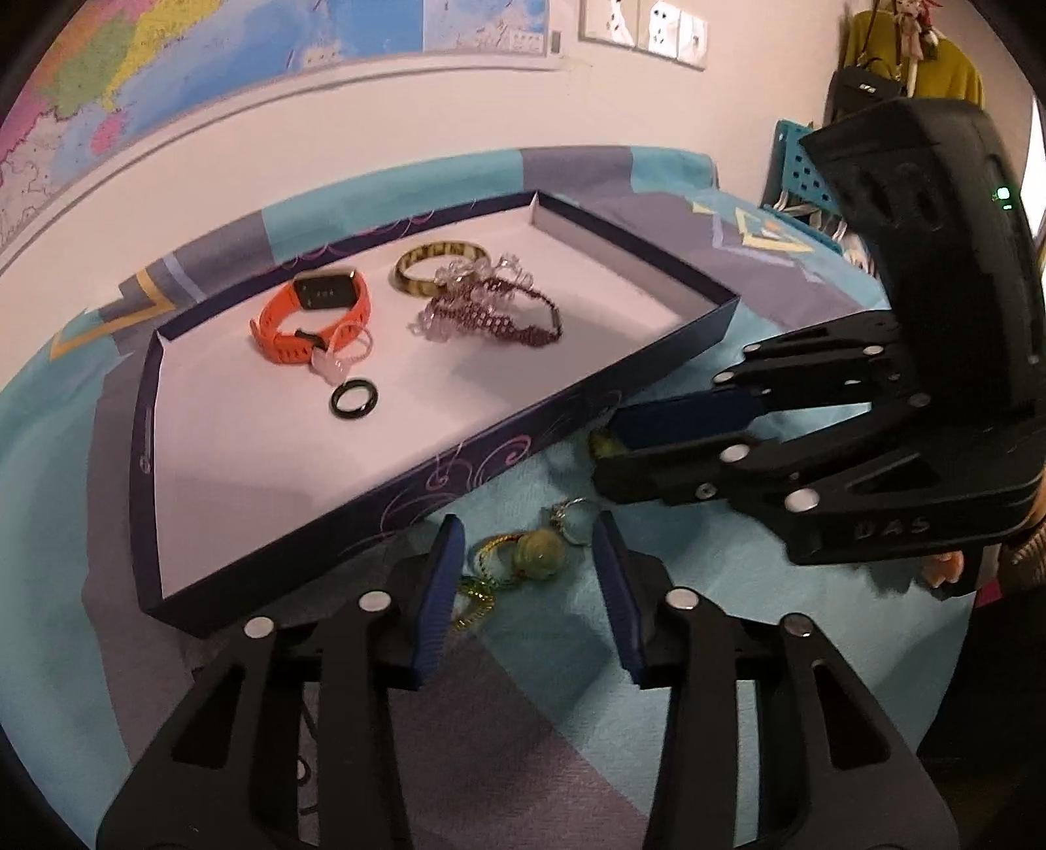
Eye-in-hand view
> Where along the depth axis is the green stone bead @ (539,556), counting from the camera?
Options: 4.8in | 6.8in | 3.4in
4.8in
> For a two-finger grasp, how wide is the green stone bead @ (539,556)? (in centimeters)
1.7cm
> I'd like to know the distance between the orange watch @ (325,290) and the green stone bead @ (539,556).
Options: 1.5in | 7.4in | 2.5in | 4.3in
7.4in
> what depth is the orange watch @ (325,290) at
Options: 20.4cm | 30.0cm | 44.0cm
20.4cm
